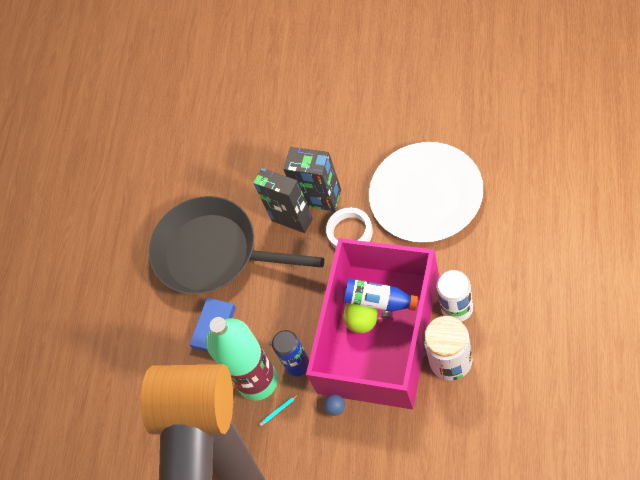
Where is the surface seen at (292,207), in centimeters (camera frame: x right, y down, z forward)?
(-5.8, -6.9, 222.7)

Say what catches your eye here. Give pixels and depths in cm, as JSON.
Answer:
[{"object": "pan", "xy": [208, 246], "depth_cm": 235.7}, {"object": "bottle", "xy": [378, 296], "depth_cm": 211.2}]

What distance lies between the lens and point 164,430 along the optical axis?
1419 mm

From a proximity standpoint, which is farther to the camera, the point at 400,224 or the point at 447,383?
the point at 400,224

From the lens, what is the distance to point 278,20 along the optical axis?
261.3 centimetres

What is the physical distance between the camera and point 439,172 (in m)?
2.335

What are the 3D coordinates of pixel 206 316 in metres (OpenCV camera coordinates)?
(-0.243, 0.164, 2.258)

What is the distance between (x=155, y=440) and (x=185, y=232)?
1.571 feet

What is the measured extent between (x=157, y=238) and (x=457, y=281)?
696mm

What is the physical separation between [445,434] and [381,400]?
0.465ft

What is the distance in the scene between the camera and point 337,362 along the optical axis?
2180mm

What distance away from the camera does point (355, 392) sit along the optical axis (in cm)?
209.0

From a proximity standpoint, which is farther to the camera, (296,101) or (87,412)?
(296,101)

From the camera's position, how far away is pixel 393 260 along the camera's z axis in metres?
2.195

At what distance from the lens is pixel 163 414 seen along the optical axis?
1406mm

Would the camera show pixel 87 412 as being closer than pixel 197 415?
No

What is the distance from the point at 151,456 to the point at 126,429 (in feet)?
0.276

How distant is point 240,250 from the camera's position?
7.670 feet
